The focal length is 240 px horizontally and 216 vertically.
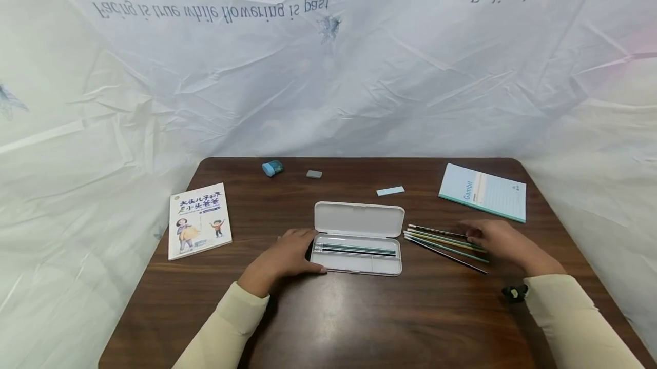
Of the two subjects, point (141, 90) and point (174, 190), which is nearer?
point (141, 90)

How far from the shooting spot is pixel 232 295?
0.389 meters

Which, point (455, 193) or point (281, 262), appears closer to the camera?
point (281, 262)

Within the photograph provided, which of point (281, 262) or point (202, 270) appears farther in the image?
point (202, 270)

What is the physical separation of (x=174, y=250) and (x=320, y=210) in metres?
0.363

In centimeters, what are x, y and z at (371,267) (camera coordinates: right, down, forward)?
(9.7, 20.8, 52.3)

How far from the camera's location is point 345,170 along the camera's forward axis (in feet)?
2.395

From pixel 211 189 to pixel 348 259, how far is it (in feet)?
1.440

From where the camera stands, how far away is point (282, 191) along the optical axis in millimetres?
681

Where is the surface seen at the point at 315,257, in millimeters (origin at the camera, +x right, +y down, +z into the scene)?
(-28, 191, 546)

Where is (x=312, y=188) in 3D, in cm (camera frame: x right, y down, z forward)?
(-4.4, 2.0, 68.5)

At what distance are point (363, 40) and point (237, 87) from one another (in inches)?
11.00

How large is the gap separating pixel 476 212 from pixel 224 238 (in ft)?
2.110

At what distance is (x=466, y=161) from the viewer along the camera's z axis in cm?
72.9

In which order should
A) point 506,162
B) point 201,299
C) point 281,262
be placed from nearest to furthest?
point 281,262 → point 201,299 → point 506,162

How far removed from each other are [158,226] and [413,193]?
2.260ft

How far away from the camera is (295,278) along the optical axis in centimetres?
52.2

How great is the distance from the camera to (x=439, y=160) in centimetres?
72.9

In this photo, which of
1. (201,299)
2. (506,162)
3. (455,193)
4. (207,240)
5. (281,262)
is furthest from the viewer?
(506,162)

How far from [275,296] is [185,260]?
238mm

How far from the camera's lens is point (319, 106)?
0.588 meters

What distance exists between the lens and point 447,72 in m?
0.477

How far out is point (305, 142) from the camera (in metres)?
0.698
